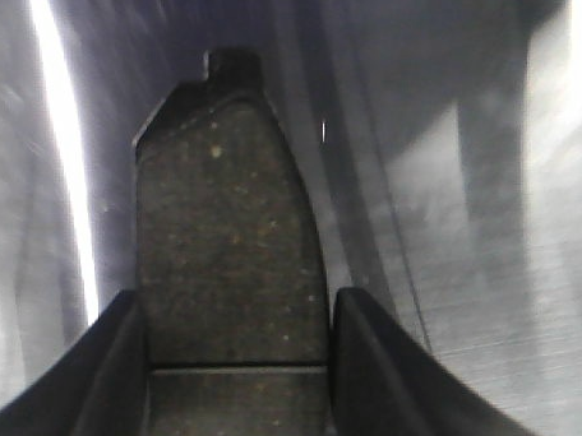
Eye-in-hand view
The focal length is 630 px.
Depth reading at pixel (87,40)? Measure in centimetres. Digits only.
23.4
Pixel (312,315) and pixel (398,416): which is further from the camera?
pixel (312,315)
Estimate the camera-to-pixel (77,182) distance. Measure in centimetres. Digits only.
23.9
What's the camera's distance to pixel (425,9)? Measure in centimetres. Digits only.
24.2
